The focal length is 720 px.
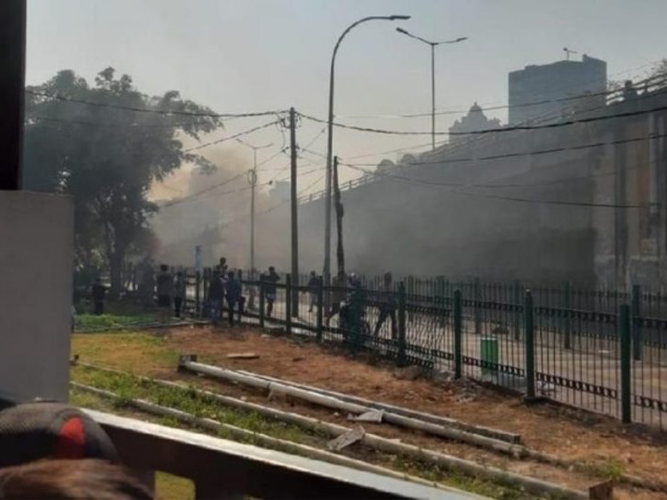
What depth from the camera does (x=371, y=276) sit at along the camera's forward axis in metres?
45.1

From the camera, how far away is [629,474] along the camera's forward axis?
6789mm

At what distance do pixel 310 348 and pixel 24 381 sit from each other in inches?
494

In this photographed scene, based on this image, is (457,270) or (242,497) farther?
(457,270)

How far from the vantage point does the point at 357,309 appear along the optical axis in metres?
14.8

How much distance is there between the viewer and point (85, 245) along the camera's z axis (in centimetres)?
3687

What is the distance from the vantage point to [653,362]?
1017 cm

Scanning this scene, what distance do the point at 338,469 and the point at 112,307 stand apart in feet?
94.8

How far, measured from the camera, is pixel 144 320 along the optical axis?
71.3ft

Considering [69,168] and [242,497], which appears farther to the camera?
[69,168]

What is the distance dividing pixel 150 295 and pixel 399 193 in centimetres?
1992

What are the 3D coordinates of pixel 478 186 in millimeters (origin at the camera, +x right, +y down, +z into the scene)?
(7676, -3361, 38052)

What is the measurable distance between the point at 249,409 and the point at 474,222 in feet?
109

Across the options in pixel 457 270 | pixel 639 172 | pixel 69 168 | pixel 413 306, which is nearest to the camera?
pixel 413 306

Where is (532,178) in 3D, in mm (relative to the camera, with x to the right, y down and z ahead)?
(9605, -3471, 34744)

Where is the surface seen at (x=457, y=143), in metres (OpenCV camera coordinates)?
(6.64, -5.70, 38.58)

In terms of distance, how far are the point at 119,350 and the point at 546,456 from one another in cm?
1026

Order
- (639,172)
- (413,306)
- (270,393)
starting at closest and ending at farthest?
(270,393) < (413,306) < (639,172)

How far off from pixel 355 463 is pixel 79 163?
98.9 ft

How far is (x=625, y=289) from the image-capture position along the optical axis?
25.2 metres

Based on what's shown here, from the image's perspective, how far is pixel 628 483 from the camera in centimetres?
655

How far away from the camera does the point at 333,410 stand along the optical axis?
9.47m

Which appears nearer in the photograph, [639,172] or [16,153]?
[16,153]
